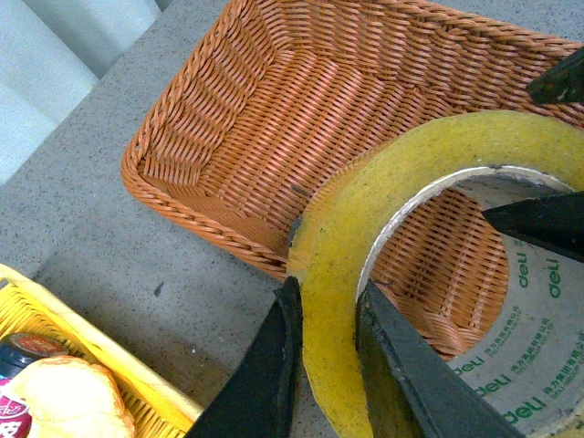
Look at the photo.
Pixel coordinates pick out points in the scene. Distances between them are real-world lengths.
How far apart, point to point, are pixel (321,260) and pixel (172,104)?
243 millimetres
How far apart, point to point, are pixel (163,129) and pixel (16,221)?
185 millimetres
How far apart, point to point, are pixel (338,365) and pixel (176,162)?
251 millimetres
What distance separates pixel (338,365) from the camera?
93 millimetres
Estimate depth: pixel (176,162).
302 millimetres
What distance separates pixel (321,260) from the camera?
92 millimetres
